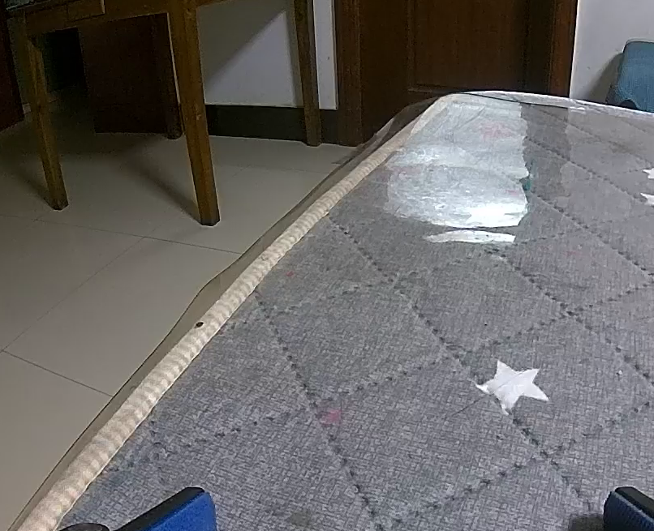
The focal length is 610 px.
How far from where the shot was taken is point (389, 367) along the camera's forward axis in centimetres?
21.5

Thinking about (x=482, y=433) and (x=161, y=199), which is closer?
(x=482, y=433)

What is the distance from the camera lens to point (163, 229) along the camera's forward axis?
1905 millimetres

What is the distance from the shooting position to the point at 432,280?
263mm

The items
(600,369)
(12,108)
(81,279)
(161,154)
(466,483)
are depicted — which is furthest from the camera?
(12,108)

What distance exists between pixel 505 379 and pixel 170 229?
179.7cm

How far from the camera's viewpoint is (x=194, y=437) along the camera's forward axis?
0.195 metres

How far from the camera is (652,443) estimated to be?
6.58 inches

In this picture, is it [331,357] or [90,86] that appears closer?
[331,357]

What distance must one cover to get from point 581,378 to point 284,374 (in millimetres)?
108

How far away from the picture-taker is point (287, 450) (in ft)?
0.609

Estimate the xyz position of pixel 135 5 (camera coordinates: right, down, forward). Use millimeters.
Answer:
(-554, -744, 1541)

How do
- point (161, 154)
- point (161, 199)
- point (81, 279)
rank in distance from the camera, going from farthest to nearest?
point (161, 154) > point (161, 199) > point (81, 279)

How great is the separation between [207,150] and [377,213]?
5.073 feet

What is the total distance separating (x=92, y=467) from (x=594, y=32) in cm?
200.1

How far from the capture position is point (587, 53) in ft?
5.853

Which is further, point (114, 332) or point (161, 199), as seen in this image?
point (161, 199)

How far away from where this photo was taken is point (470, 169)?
37.4cm

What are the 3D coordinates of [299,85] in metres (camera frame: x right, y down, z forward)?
(-0.124, -0.722, 2.350)

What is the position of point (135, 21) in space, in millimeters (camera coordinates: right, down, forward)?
(-898, -1135, 2531)

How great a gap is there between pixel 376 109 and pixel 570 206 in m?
2.091

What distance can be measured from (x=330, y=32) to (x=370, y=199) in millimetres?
2021

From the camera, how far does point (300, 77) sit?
2318mm
